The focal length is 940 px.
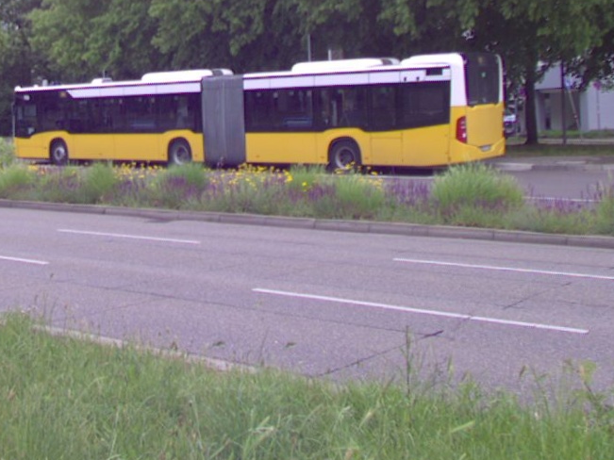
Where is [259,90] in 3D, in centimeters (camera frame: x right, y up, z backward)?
(-137, 392, -2742)

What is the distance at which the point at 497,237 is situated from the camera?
14.4m

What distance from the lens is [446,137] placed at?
80.4 ft

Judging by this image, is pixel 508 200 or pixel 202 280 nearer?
pixel 202 280

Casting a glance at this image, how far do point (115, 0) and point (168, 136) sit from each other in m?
9.47

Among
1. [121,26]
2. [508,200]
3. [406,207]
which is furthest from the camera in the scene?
[121,26]

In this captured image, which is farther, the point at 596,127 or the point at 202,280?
the point at 596,127

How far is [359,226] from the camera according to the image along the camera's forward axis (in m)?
15.6

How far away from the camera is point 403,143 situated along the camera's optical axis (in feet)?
82.7

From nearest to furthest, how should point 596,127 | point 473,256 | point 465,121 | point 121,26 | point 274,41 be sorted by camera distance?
1. point 473,256
2. point 465,121
3. point 274,41
4. point 121,26
5. point 596,127

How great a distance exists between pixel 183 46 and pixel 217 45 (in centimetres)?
192

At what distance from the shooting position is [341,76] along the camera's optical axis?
25957 millimetres

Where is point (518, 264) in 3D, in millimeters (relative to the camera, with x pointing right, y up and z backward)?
(2364, -361, -11723)

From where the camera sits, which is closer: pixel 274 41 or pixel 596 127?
pixel 274 41

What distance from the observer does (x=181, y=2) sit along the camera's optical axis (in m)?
31.6

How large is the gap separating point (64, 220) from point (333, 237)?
5.62m

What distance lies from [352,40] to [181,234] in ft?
60.2

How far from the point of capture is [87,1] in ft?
123

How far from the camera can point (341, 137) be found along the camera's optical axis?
85.9 feet

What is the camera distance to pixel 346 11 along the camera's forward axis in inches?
1216

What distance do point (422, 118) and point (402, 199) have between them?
805 cm

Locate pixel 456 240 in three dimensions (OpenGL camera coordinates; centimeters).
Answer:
(209, -13, -1443)

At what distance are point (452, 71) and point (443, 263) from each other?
13439 millimetres
